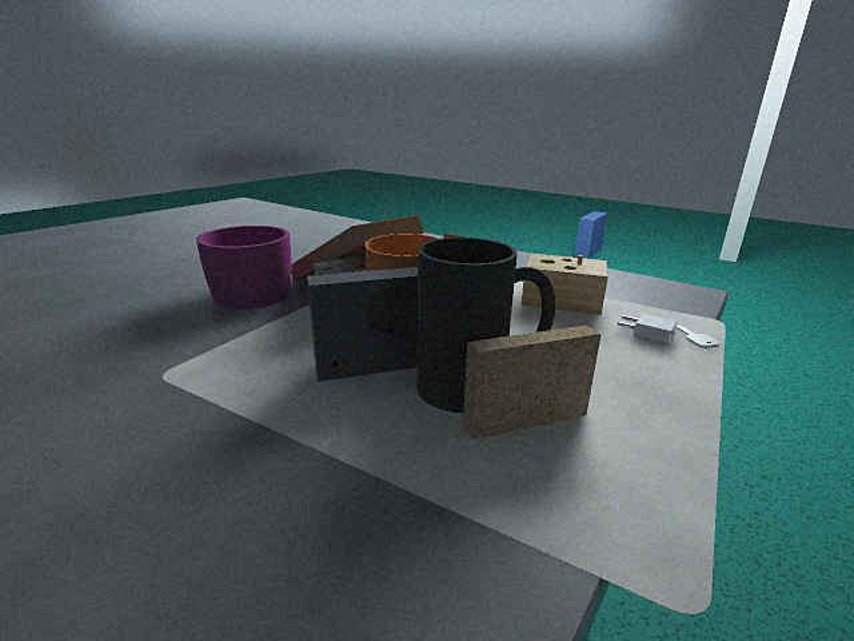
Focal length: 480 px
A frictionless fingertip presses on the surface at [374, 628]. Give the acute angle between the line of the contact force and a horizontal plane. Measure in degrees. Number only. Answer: 90
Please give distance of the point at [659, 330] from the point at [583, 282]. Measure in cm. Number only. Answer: 9
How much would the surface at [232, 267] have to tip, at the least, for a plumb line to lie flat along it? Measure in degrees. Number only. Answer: 3
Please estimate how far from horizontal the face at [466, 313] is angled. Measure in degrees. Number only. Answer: 90
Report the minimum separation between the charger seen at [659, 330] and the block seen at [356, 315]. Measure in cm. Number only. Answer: 19
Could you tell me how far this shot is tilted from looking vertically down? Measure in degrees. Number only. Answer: 66
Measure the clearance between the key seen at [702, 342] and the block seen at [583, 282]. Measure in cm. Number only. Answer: 7
